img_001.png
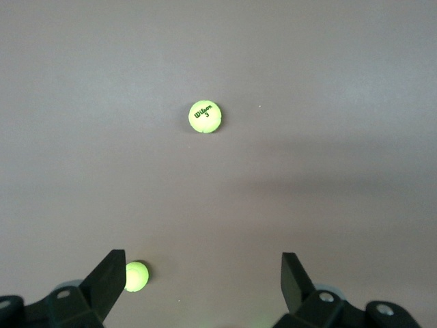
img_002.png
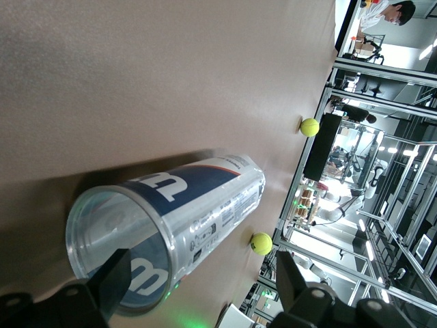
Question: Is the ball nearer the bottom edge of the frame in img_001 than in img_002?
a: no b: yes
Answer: a

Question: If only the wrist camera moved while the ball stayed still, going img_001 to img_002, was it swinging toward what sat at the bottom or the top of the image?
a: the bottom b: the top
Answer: b

